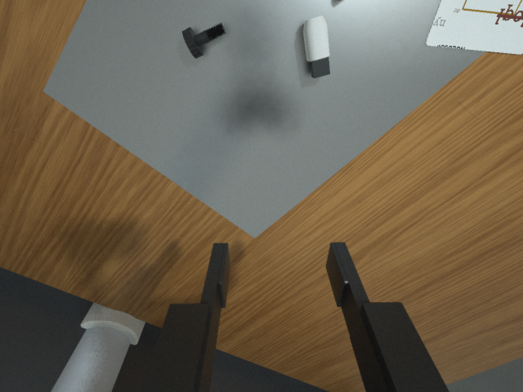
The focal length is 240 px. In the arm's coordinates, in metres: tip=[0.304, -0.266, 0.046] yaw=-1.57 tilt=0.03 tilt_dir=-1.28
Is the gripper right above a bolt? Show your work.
Bolt: at (201, 38)
Going straight down, the gripper lands at: (266, 161)
Error right in the image: about -0.050 m
Error up in the image: about 0.104 m
Image right, in the arm's axes = (cos(yaw), sin(yaw)) = (cos(-1.57), sin(-1.57)) = (0.001, -1.000)
Image up, in the arm's axes = (-sin(yaw), cos(yaw)) = (1.000, 0.001)
Move = error right * image right + error up * image up = -0.050 * (0.001, -1.000) + 0.104 * (1.000, 0.001) = (0.104, 0.050) m
Target = tip + move = (0.304, -0.266) + (0.104, 0.050) = (0.408, -0.216) m
Distance to move = sqrt(0.104^2 + 0.050^2) = 0.115 m
Lined up (within 0.02 m)? 0.115 >= 0.02, so no
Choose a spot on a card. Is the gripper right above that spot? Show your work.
Card: at (479, 25)
Going straight down, the gripper lands at: (266, 161)
Error right in the image: about 0.164 m
Error up in the image: about 0.113 m
Image right, in the arm's axes = (cos(yaw), sin(yaw)) = (cos(-1.57), sin(-1.57)) = (0.001, -1.000)
Image up, in the arm's axes = (-sin(yaw), cos(yaw)) = (1.000, 0.001)
Move = error right * image right + error up * image up = 0.164 * (0.001, -1.000) + 0.113 * (1.000, 0.001) = (0.113, -0.164) m
Target = tip + move = (0.304, -0.266) + (0.113, -0.164) = (0.417, -0.430) m
Distance to move = sqrt(0.113^2 + (-0.164)^2) = 0.199 m
Lined up (within 0.02 m)? 0.199 >= 0.02, so no
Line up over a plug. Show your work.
Plug: at (317, 46)
Going straight down, the gripper lands at: (266, 161)
Error right in the image: about 0.035 m
Error up in the image: about 0.100 m
Image right, in the arm's axes = (cos(yaw), sin(yaw)) = (cos(-1.57), sin(-1.57)) = (0.001, -1.000)
Image up, in the arm's axes = (-sin(yaw), cos(yaw)) = (1.000, 0.001)
Move = error right * image right + error up * image up = 0.035 * (0.001, -1.000) + 0.100 * (1.000, 0.001) = (0.100, -0.035) m
Target = tip + move = (0.304, -0.266) + (0.100, -0.035) = (0.404, -0.301) m
Distance to move = sqrt(0.100^2 + (-0.035)^2) = 0.106 m
Lined up before the move (within 0.02 m)? 0.106 >= 0.02, so no
